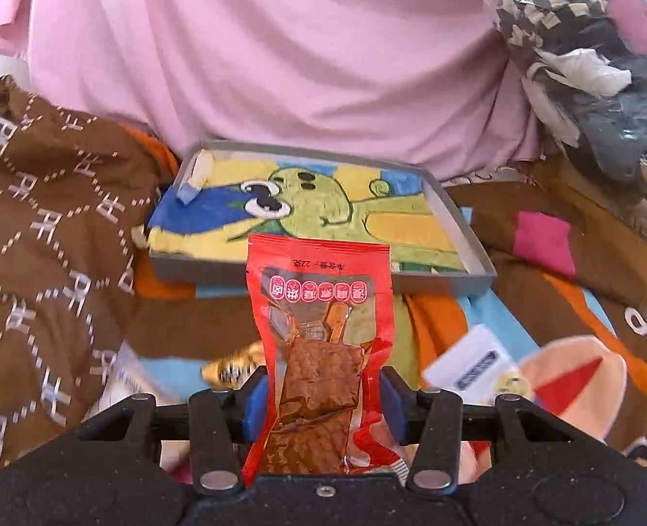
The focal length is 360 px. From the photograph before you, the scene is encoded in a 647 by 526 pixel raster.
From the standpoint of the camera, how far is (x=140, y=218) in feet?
1.089

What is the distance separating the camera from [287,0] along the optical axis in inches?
16.23

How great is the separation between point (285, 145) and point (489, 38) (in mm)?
398

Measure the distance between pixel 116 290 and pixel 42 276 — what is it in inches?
2.97

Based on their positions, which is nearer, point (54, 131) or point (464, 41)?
point (54, 131)

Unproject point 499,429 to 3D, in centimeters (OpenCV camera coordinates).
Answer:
(4.7, 4.3, 8.1)

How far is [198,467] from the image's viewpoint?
0.060m

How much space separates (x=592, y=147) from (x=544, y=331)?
11.27 inches

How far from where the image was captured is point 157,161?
403 mm

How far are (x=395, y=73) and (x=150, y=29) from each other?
0.352m

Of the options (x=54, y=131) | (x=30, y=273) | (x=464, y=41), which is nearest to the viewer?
(x=30, y=273)

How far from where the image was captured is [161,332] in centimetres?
30.0

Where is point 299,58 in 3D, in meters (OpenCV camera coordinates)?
(-0.033, -0.288, 0.452)

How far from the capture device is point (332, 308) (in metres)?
0.149

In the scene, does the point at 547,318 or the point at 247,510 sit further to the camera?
the point at 547,318

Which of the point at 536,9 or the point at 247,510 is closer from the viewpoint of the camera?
the point at 247,510

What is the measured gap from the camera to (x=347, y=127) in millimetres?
509

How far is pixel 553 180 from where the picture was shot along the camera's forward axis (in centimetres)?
59.9

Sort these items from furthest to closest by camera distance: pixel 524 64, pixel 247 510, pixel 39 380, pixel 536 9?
pixel 524 64
pixel 536 9
pixel 39 380
pixel 247 510

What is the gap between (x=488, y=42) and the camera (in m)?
0.491

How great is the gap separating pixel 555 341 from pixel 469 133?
38.3 centimetres

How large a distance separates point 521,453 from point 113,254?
339 millimetres

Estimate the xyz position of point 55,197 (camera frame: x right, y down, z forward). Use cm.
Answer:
(-25.9, -6.9, 27.8)
